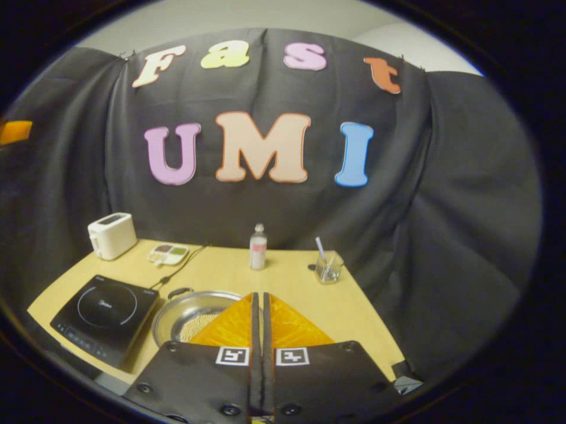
The spot at pixel (204, 210) — depth?
[1] 54.0 inches
[2] 17.2 inches
[3] 30.4 inches
3
What is the Euclidean distance between the divided white dish at (168, 254) and the shallow round stainless-steel pot at (184, 312)?
[1] 9.1 inches
[2] 5.8 inches
[3] 14.4 inches
3
Measure the light wooden table at (213, 274) to the white toaster at (112, 235), straight line.
[1] 10.6 inches
[2] 18.0 inches
2
